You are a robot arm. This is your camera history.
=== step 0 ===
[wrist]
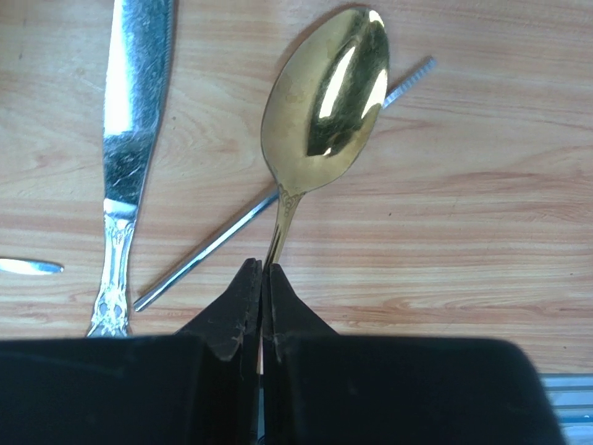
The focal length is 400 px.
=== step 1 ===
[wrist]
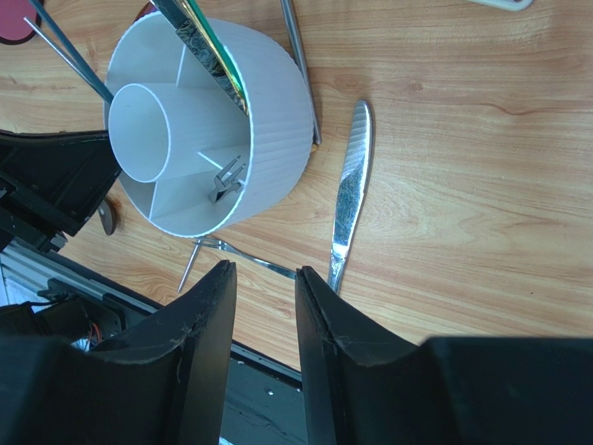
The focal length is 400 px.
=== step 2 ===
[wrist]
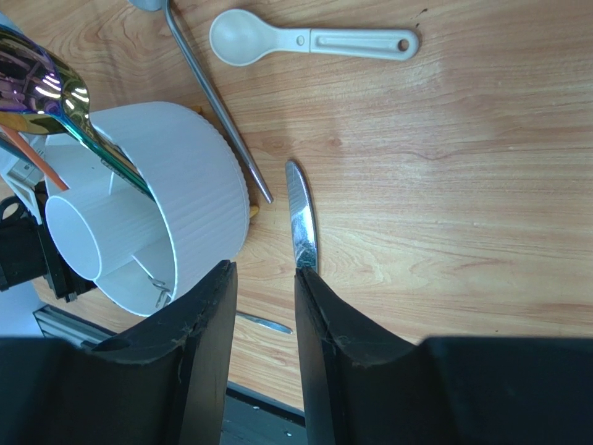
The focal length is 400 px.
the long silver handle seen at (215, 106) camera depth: 11.4 inches
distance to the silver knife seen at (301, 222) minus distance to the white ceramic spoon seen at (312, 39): 2.7 inches
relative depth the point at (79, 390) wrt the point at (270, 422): -15.6 inches
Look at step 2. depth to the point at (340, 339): 3.0 inches
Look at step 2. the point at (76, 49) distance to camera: 14.4 inches
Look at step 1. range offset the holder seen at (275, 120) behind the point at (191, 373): 7.0 inches
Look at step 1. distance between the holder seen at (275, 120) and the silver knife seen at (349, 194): 3.6 inches
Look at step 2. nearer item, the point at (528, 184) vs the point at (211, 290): the point at (211, 290)
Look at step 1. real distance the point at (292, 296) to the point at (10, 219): 9.1 inches
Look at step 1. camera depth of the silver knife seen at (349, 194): 12.1 inches
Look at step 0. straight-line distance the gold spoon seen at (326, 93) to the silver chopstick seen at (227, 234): 3.3 inches
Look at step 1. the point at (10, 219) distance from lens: 9.0 inches
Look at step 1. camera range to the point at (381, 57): 10.8 inches
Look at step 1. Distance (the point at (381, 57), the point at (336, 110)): 1.9 inches
